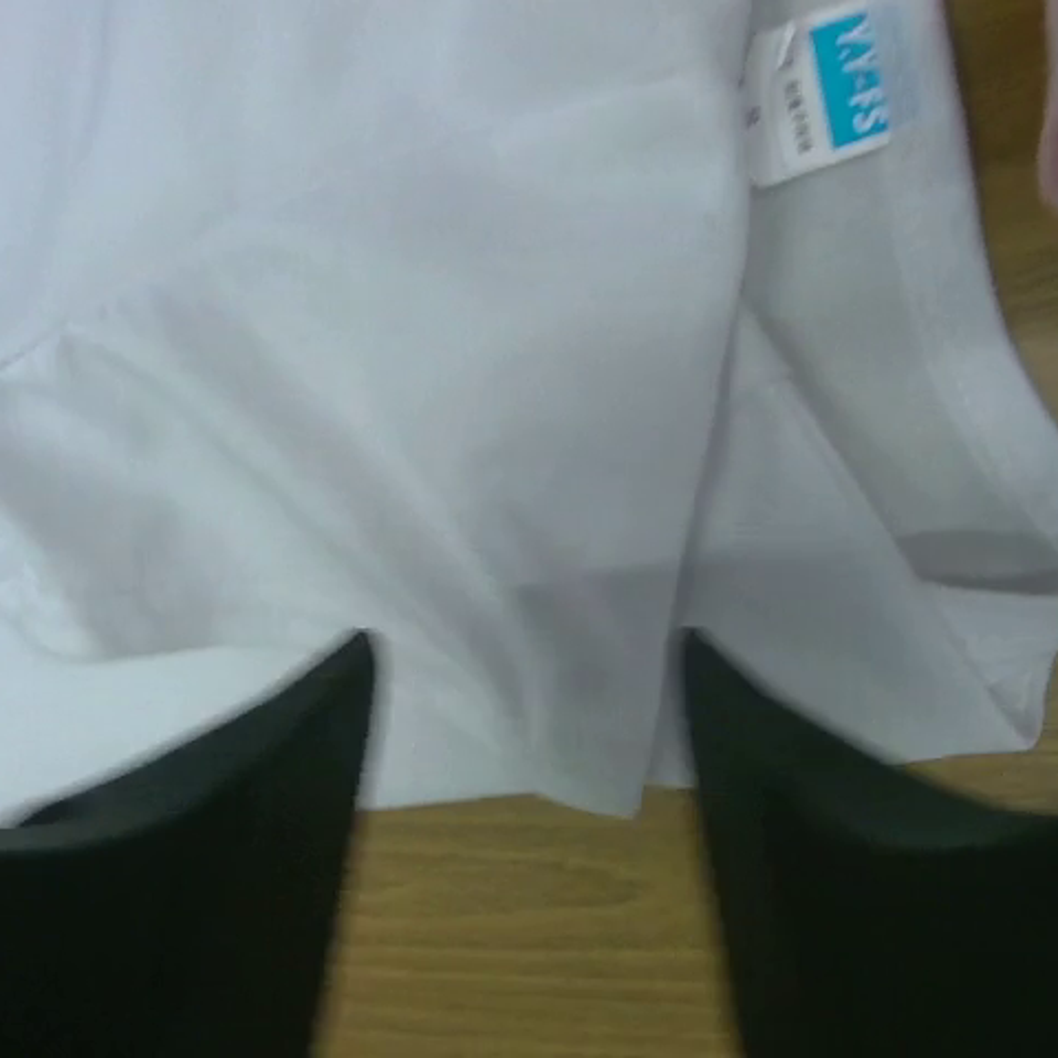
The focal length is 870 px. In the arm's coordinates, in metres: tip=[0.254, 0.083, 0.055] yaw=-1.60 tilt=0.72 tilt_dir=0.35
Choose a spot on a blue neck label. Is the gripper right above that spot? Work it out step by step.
Blue neck label: at (829, 100)
Where the gripper would land: (593, 582)
Error right in the picture ≈ 0.045 m
Error up in the picture ≈ 0.093 m
Picture right, in the arm's axes = (cos(yaw), sin(yaw)) = (cos(-1.60), sin(-1.60)) = (-0.029, -1.000)
Picture up, in the arm's axes = (-sin(yaw), cos(yaw)) = (1.000, -0.029)
Move = error right * picture right + error up * picture up = 0.045 * (-0.029, -1.000) + 0.093 * (1.000, -0.029) = (0.092, -0.048) m
New position = tip + move = (0.254, 0.083) + (0.092, -0.048) = (0.346, 0.035) m
Distance to move = sqrt(0.092^2 + (-0.048)^2) = 0.104 m
Lined up (within 0.02 m)? 0.104 >= 0.02, so no
